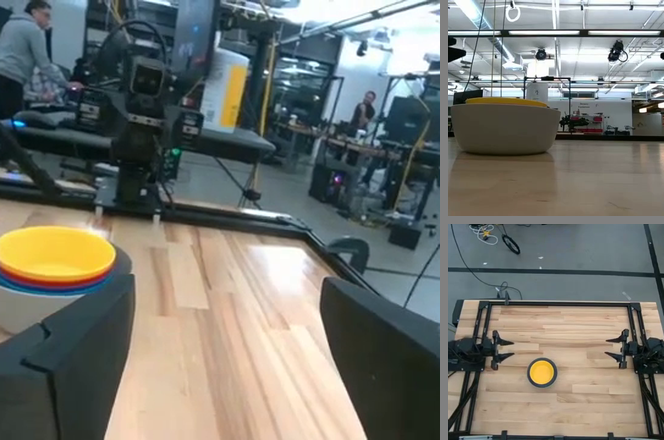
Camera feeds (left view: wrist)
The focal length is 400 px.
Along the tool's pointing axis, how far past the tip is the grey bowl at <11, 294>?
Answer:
198 millimetres from the fingertips.
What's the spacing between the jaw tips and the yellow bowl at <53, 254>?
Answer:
About 363 millimetres straight-line.
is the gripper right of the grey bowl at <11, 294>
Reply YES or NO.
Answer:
YES
